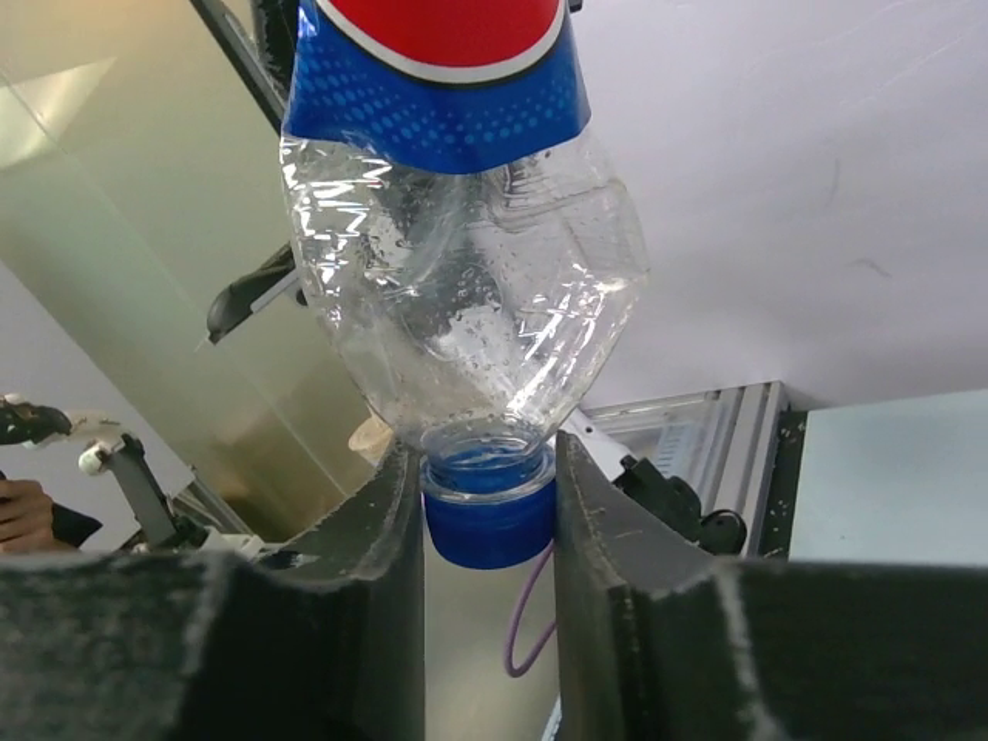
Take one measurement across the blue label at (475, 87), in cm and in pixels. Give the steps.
Physical span ≈ 4.7 cm
Endpoints: (292, 87), (582, 87)
Span in pixels = 582 - 292 = 290 px
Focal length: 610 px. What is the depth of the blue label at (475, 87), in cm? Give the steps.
Depth = focal length × physical span / span in pixels = 610 × 4.7 / 290 = 9.9 cm
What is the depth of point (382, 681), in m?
0.083
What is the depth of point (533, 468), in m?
0.120
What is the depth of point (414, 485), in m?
0.114
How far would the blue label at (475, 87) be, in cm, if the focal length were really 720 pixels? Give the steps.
Depth = focal length × physical span / span in pixels = 720 × 4.7 / 290 = 11.7 cm
